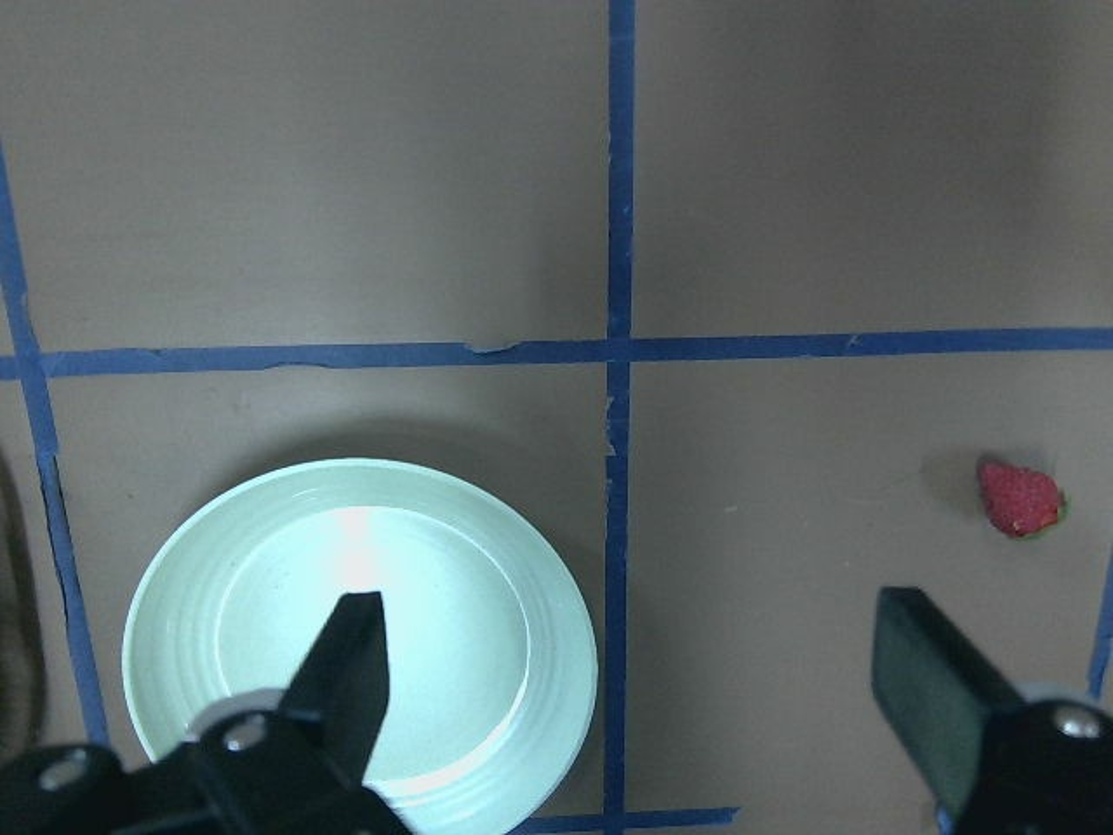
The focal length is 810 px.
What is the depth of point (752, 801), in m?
0.40
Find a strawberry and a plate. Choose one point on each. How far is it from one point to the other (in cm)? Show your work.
Strawberry: at (1021, 500), depth ≈ 34.4 cm
Plate: at (489, 627), depth ≈ 36.1 cm
Gap in the image plane ≈ 23.5 cm
Depth gap = 36.1 − 34.4 = 1.7 cm
Straight-line distance = √(gap in the image plane² + depth gap²) = √(23.5² + 1.7²) = 23.6 cm
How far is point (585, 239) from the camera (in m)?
0.33
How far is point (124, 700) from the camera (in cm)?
36.7
